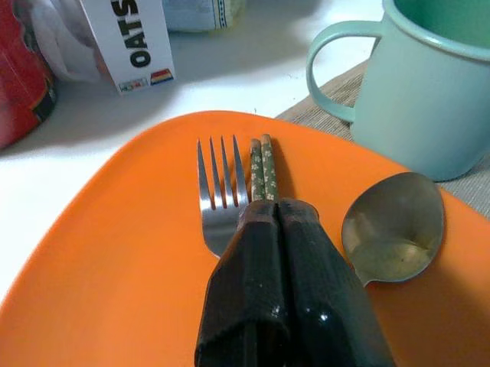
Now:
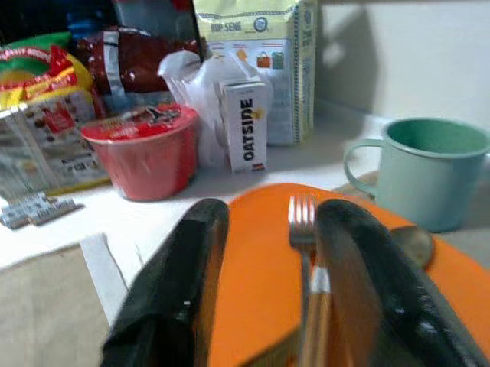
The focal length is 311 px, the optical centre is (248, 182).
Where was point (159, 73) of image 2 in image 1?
out of view
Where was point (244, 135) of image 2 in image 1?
[123, 20]
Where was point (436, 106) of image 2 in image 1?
out of view
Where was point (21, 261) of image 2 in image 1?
out of view
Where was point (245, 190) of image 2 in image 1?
[142, 123]
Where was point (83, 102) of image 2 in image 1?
out of view
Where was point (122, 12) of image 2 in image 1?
out of view
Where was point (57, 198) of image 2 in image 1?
out of view
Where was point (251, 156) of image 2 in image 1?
[145, 59]
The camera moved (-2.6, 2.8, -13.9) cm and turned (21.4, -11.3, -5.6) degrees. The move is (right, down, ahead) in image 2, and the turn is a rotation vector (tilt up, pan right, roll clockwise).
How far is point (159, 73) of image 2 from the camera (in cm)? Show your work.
Match in image 1: out of view, so can't triangulate
Depth ≈ 35.7 cm
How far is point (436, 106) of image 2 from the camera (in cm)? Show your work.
Match in image 1: out of view, so can't triangulate
Depth ≈ 36.5 cm
